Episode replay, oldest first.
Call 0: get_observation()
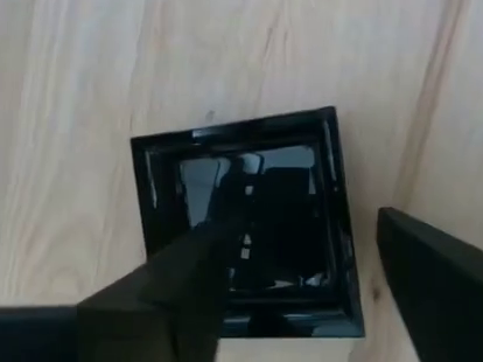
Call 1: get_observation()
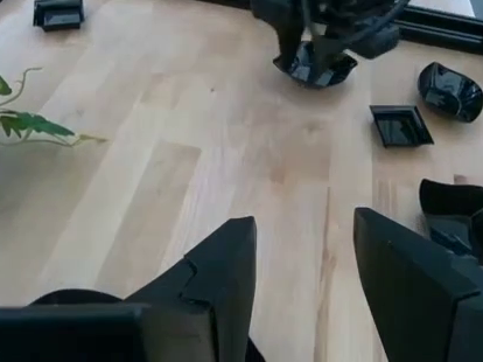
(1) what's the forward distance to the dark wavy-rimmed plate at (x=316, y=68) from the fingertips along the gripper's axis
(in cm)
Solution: 33.4 centimeters
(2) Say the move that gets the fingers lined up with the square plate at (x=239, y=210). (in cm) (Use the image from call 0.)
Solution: Left 1.7 centimeters, up 0.7 centimeters
